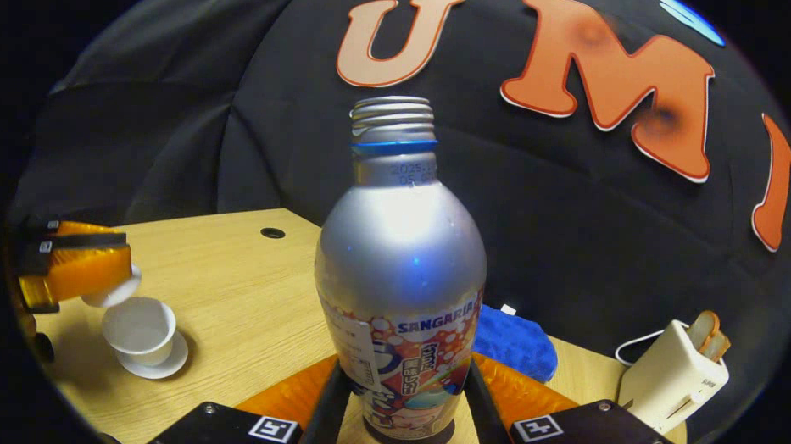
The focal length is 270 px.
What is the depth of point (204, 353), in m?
0.206
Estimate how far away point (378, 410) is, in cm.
10.4
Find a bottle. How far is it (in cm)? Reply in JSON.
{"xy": [399, 252], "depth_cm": 7.3}
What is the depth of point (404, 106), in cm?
7.3
